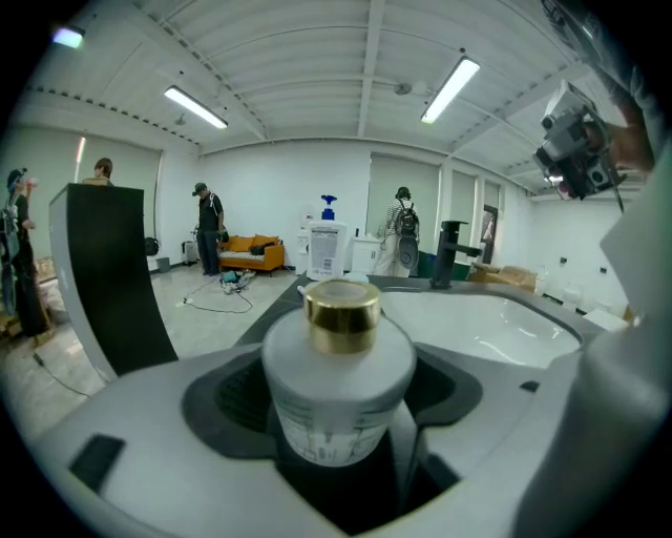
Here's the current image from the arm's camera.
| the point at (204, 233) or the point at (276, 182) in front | the point at (204, 233) |
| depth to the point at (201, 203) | 204 cm |
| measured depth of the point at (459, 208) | 286 cm |
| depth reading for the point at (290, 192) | 284 cm |
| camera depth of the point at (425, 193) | 286 cm |
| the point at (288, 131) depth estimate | 239 cm |
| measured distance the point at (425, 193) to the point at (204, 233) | 424 cm |
